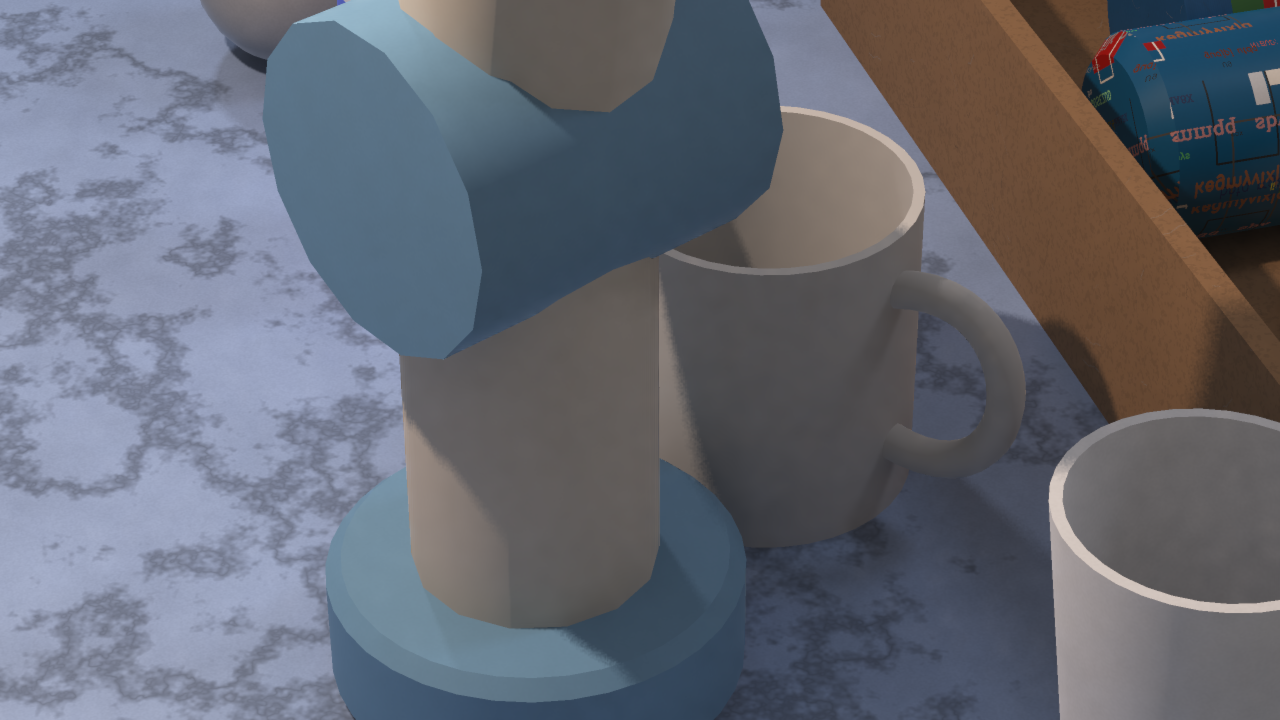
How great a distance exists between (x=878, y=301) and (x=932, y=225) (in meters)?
0.163

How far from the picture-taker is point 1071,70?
3.359 feet

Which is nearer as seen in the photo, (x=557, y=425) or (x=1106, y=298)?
(x=557, y=425)

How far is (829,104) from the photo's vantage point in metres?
1.013

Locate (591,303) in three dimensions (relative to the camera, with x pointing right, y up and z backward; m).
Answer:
(-0.011, 0.013, -0.701)

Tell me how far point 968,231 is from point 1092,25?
13.0 cm

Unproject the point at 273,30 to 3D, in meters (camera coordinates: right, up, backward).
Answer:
(-0.116, 0.104, -1.002)

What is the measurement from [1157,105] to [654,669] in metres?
0.258

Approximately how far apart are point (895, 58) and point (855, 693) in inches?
11.07

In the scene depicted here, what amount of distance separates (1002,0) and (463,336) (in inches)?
11.70

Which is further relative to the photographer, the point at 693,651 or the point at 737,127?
the point at 693,651

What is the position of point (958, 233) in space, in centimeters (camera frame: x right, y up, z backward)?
(9.6, 3.8, -95.1)

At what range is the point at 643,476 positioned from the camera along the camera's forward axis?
29.26 inches

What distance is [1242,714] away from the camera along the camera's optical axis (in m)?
0.678

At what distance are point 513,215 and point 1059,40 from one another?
0.422 m

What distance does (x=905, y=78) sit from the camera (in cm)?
99.2

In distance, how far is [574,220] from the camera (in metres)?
0.669

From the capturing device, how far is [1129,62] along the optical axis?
91.0 cm

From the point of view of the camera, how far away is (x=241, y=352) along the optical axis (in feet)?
2.962

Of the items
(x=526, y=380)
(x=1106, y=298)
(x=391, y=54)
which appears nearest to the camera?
(x=391, y=54)

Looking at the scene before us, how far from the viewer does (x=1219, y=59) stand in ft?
2.973

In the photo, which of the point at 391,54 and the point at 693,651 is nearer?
the point at 391,54

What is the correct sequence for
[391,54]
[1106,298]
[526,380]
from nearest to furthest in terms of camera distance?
[391,54] < [526,380] < [1106,298]
